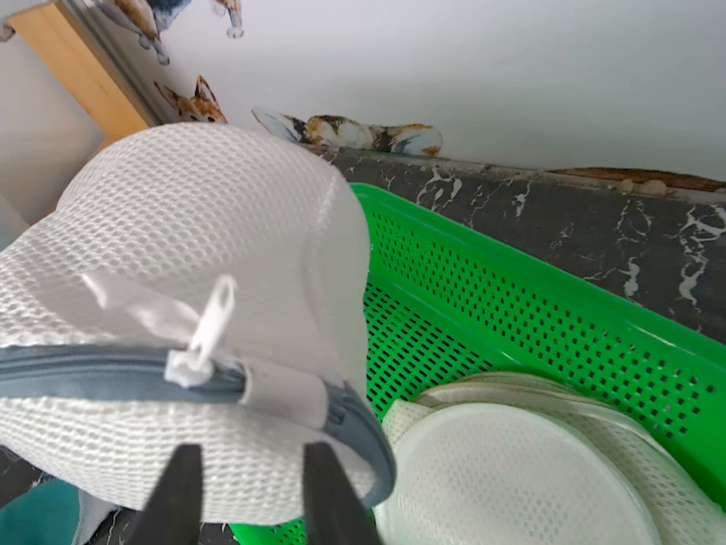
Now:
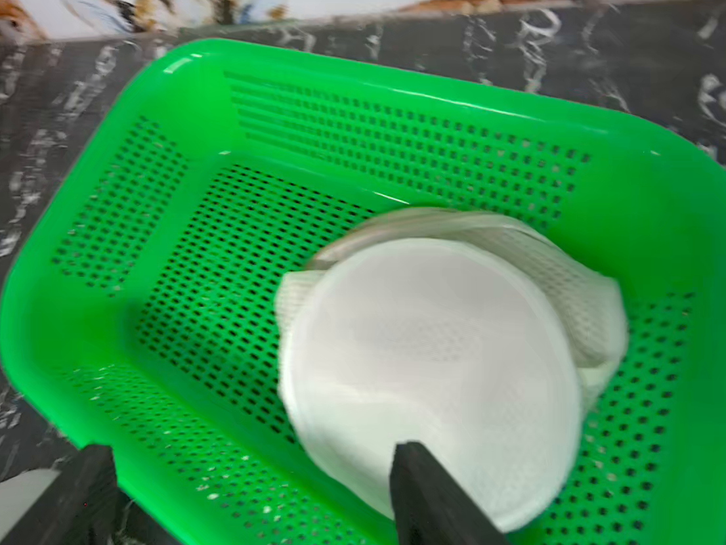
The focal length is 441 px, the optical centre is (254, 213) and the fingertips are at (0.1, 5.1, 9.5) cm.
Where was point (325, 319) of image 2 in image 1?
[425, 454]
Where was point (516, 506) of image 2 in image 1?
out of view
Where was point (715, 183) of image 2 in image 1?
out of view
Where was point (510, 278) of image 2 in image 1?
[611, 480]
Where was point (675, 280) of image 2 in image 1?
out of view
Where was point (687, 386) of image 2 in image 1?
out of view
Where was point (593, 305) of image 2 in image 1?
[705, 538]
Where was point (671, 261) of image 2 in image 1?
out of view
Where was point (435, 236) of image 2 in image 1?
[545, 411]
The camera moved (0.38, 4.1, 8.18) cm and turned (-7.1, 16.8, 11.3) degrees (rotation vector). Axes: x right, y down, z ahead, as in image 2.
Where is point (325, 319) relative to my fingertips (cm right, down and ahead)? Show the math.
Same point in image 1: (425, 454)
Lens distortion: small, but non-square pixels can throw off triangulation
Estimated depth ≈ 28.1 cm
Right of the camera ≈ 4.5 cm
Down from the camera ≈ 6.3 cm
From the fingertips = (right, down, depth) - fingertips = (4.5, 6.3, 28.1) - (0.1, 5.1, 9.5) = (4.4, 1.2, 18.6) cm
Between the fingers? no
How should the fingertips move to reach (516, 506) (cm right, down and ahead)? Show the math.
Same point in image 1: out of view, so can't triangulate
Estimated depth ≈ 22.1 cm
Right of the camera ≈ 13.2 cm
Down from the camera ≈ 13.7 cm
From the fingertips = (right, down, depth) - fingertips = (13.2, 13.7, 22.1) - (0.1, 5.1, 9.5) = (13.1, 8.6, 12.6) cm
Between the fingers? no
